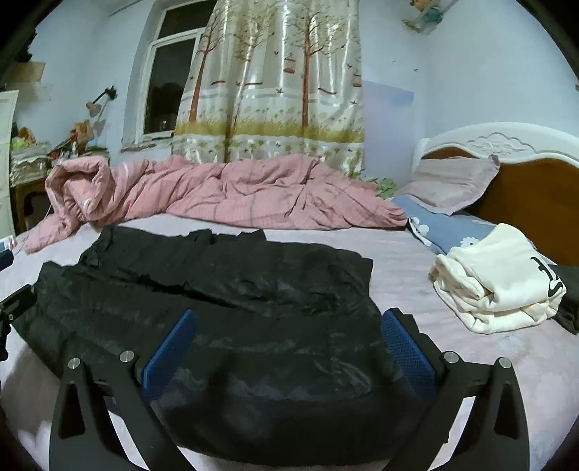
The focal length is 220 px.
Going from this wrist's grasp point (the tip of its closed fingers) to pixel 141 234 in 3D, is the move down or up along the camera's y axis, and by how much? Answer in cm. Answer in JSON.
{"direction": "up", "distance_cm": 5.6}

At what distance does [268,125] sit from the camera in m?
1.133

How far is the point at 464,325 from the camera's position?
246mm

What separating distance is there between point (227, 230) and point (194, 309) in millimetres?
402

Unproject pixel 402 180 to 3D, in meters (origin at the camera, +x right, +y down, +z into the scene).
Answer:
(0.785, -0.437, 1.339)

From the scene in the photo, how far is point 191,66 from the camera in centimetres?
101.0

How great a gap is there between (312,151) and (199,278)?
119.0 centimetres

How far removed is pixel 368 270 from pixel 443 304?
0.513 feet

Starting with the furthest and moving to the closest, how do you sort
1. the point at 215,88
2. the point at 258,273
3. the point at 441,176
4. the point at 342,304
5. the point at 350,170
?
the point at 350,170 → the point at 215,88 → the point at 441,176 → the point at 258,273 → the point at 342,304

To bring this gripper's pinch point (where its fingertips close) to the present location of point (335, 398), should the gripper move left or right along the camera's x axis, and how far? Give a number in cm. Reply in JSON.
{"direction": "right", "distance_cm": 3.1}

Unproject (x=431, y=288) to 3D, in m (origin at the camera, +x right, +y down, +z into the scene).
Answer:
(0.273, 0.085, 0.354)

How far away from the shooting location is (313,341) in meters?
0.175

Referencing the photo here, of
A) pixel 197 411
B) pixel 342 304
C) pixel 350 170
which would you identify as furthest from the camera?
pixel 350 170

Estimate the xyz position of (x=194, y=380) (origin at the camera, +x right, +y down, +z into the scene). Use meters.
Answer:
(-0.066, 0.096, 0.125)

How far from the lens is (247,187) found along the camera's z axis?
2.576 ft

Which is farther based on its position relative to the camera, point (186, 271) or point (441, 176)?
point (441, 176)

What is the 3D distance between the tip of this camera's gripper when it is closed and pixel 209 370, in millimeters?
81

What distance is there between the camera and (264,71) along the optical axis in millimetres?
1020

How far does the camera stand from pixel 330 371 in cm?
14.4

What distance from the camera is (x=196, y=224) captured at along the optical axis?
616 millimetres

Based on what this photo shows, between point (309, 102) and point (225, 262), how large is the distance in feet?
4.003

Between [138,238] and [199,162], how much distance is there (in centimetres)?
97.4

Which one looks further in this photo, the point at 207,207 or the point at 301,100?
the point at 301,100

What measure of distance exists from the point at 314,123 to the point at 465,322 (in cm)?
125.2

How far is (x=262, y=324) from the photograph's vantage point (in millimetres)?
196

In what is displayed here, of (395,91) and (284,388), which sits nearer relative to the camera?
(284,388)

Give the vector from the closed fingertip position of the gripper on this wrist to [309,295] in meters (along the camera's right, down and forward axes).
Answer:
(0.025, 0.026, 0.137)
